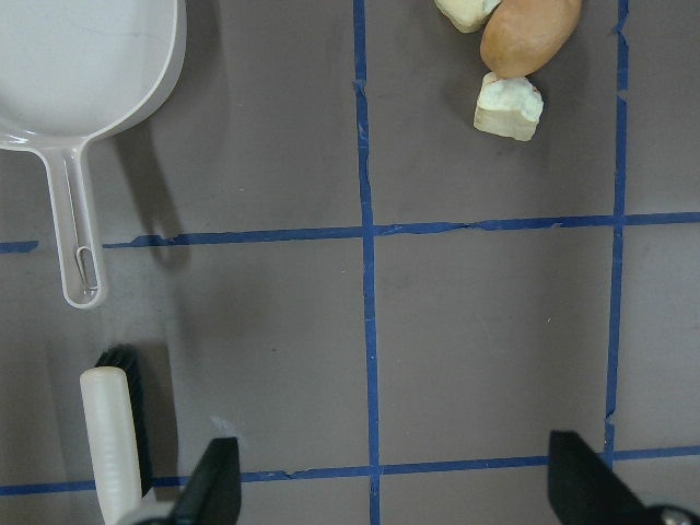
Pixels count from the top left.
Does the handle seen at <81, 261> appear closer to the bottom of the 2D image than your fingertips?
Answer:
No
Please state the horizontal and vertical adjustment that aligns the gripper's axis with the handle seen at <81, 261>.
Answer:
Left by 0.224 meters, up by 0.032 meters
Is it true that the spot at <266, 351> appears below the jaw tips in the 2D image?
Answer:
No
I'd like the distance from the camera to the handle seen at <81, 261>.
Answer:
~0.396 meters
